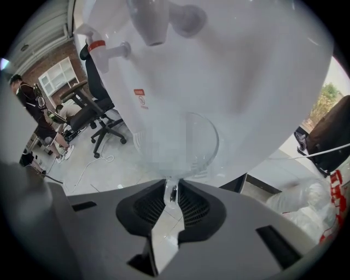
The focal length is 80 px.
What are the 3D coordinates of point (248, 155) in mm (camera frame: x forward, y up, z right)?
(67, -17, 74)

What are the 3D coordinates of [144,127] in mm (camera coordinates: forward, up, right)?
(212, 30, -82)

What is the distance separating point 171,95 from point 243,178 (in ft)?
1.702

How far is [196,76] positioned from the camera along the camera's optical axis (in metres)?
0.065

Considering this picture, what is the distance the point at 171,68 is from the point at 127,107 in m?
0.154

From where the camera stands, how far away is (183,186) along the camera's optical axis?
0.088 metres

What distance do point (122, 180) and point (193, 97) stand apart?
83.7 cm

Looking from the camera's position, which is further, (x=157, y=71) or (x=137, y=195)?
(x=157, y=71)

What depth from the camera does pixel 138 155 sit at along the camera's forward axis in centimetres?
74.9

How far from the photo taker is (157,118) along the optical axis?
148mm

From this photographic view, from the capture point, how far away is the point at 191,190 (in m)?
0.076

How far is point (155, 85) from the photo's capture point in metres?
0.100

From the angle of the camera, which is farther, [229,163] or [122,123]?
[122,123]

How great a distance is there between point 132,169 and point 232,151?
2.586 feet

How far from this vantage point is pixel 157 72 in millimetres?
85

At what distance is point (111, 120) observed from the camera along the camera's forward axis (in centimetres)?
90.2

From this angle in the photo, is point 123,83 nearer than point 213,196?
No
